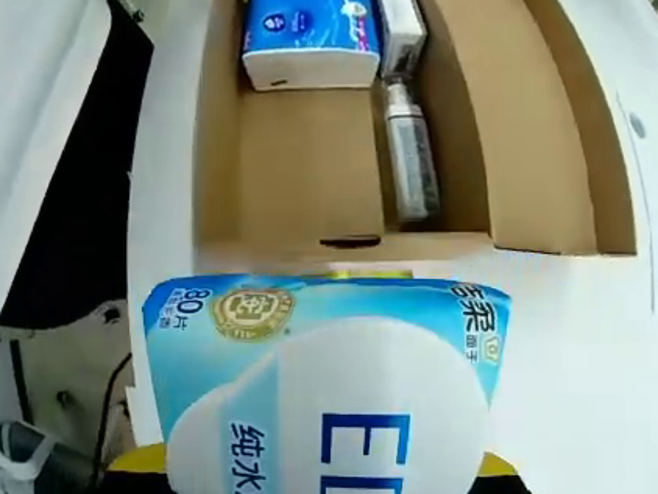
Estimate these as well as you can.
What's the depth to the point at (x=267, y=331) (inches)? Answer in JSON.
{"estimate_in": 2.6}

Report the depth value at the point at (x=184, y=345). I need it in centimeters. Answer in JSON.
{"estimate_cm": 6.6}

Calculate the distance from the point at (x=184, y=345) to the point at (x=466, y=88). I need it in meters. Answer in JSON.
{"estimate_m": 0.192}

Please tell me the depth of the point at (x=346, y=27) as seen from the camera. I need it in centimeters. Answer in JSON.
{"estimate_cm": 20.3}

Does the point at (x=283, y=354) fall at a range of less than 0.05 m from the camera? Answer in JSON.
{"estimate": false}

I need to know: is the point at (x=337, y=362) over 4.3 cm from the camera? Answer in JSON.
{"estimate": true}

